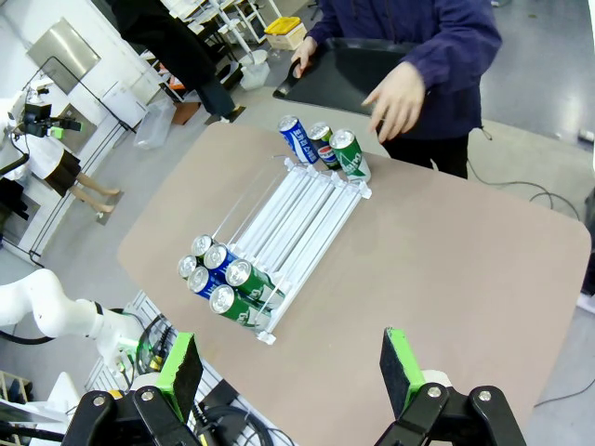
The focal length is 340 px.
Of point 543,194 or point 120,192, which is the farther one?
point 120,192

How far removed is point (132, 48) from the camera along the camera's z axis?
3438mm

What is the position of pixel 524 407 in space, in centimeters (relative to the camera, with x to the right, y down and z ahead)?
(35.0, 27.3, 39.0)

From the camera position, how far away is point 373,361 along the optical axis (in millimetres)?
542

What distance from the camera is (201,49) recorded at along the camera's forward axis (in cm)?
216.4

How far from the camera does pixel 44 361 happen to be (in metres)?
2.542

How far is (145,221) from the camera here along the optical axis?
41.08 inches

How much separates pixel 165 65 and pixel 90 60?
2006 mm

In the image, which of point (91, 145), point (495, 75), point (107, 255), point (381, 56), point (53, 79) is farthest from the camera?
point (91, 145)

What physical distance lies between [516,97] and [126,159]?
3680 millimetres

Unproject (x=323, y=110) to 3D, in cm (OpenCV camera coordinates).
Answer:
(17.5, -86.0, 231.2)

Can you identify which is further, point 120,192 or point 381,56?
point 120,192

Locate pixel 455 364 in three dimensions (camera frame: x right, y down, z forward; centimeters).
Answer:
(25.2, 21.6, 47.9)

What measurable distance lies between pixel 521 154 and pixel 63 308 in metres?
2.042

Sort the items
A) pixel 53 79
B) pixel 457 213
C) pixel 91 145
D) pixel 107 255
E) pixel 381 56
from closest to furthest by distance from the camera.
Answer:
pixel 457 213 → pixel 381 56 → pixel 107 255 → pixel 53 79 → pixel 91 145

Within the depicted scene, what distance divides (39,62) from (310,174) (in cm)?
397.4

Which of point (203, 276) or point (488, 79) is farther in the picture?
point (488, 79)

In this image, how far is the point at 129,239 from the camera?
1042 millimetres

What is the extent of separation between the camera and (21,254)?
10.909ft

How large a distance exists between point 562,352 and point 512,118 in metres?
1.306

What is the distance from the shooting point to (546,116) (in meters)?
1.513

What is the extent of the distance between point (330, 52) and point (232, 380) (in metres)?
0.834

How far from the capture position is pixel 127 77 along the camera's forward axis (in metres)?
3.565
